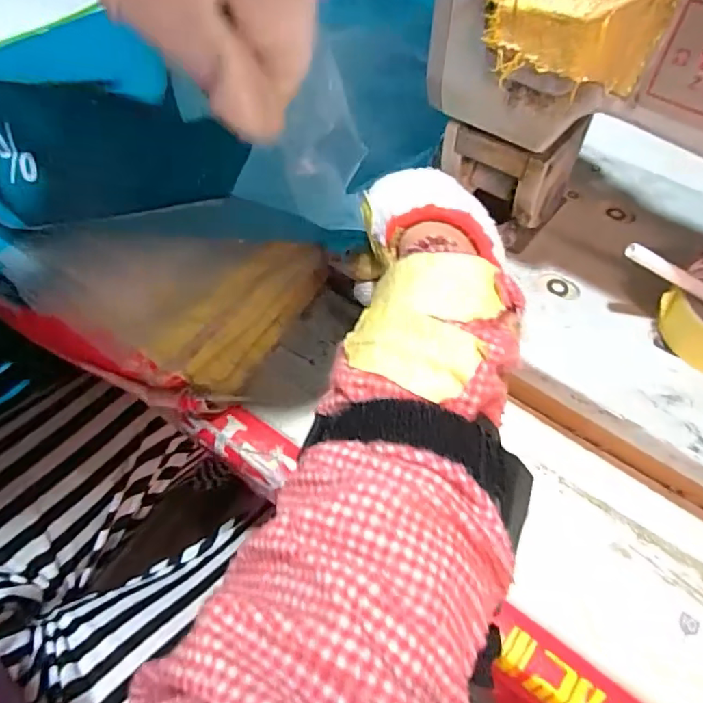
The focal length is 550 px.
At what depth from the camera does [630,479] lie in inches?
13.41

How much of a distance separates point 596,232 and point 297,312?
0.23m

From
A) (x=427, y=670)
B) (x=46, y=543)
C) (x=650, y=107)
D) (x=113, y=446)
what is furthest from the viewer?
(x=113, y=446)

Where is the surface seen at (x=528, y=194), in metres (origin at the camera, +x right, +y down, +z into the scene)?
(0.112, -0.099, 0.342)

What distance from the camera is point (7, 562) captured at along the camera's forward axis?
0.41 meters

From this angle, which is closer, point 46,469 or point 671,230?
point 671,230

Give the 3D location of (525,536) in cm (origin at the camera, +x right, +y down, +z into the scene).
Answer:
(10.2, 10.8, 31.9)

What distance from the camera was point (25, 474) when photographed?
0.43 meters

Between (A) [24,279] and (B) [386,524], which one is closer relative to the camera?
(B) [386,524]

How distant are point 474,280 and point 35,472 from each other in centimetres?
39.0

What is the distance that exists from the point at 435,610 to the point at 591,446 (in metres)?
0.24

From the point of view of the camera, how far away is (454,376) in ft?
0.66

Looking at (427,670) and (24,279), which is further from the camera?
(24,279)

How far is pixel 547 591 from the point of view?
301mm

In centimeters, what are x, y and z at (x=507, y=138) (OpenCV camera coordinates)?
(9.3, -12.7, 32.2)

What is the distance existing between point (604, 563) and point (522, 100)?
0.26 m

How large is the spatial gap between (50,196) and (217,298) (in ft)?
0.40

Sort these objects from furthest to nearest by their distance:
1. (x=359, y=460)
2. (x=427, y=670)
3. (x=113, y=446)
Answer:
(x=113, y=446) → (x=359, y=460) → (x=427, y=670)

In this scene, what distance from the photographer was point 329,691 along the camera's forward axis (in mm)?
145

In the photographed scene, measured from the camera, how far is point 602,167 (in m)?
0.45

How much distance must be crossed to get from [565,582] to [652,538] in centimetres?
6.2

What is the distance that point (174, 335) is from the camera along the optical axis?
38.0 centimetres

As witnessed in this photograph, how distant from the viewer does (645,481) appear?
0.34 metres
